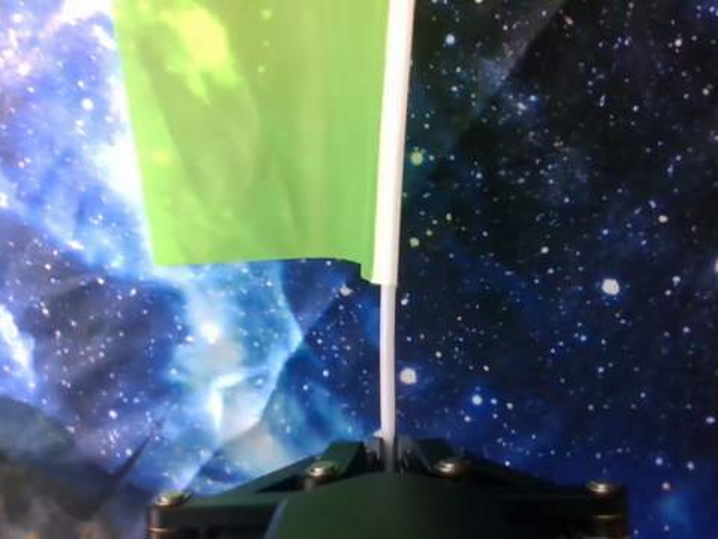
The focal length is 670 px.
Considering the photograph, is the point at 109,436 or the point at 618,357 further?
the point at 109,436

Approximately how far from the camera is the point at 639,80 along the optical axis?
308mm

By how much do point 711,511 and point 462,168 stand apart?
0.22 metres

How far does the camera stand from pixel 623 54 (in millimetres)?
307

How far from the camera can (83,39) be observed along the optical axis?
1.155ft

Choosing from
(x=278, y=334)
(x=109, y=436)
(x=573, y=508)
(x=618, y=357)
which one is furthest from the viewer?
(x=109, y=436)

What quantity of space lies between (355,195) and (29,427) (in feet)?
0.78

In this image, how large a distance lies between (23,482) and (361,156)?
0.28 m

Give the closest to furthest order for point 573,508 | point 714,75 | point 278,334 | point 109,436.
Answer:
point 573,508 < point 714,75 < point 278,334 < point 109,436

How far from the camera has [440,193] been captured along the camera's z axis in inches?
13.20

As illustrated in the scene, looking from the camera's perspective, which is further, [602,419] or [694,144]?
[602,419]

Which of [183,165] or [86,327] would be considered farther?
[86,327]

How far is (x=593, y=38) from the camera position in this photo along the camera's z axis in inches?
12.11

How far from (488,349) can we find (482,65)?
0.14 m

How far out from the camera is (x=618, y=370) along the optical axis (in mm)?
338

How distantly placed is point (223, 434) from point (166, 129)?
169 mm

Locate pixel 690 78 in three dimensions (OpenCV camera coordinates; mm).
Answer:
(152, -88, 303)

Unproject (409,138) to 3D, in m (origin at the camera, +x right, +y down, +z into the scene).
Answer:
(0.025, -0.065, 0.332)

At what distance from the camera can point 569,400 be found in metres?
0.35

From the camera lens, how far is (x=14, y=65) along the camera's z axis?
1.187 ft

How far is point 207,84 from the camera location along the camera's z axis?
34.5 centimetres

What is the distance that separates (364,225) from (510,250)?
0.07m

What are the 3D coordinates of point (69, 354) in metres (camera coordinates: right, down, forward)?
(-0.162, 0.047, 0.391)
